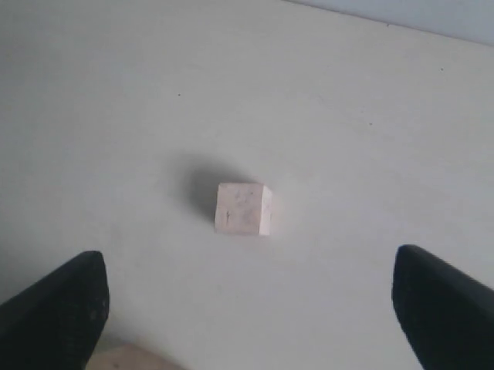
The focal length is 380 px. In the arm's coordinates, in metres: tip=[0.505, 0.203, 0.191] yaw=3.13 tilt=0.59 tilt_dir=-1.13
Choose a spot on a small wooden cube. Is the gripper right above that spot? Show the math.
Small wooden cube: pixel (244, 203)
Where the gripper would land: (312, 250)
Offset right in the picture: about -0.053 m
Offset up in the picture: about 0.037 m
Picture right, in the arm's axes = (cos(yaw), sin(yaw)) = (cos(3.13), sin(3.13)) = (-1.000, 0.012)
Picture up, in the arm's axes = (-sin(yaw), cos(yaw)) = (-0.012, -1.000)
Move = offset right * picture right + offset up * picture up = -0.053 * (-1.000, 0.012) + 0.037 * (-0.012, -1.000) = (0.053, -0.038) m
Target = tip + move = (0.505, 0.203) + (0.053, -0.038) = (0.558, 0.165) m
Distance to move = sqrt(0.053^2 + (-0.038)^2) = 0.065 m
Lined up (within 0.02 m)? 0.065 >= 0.02, so no
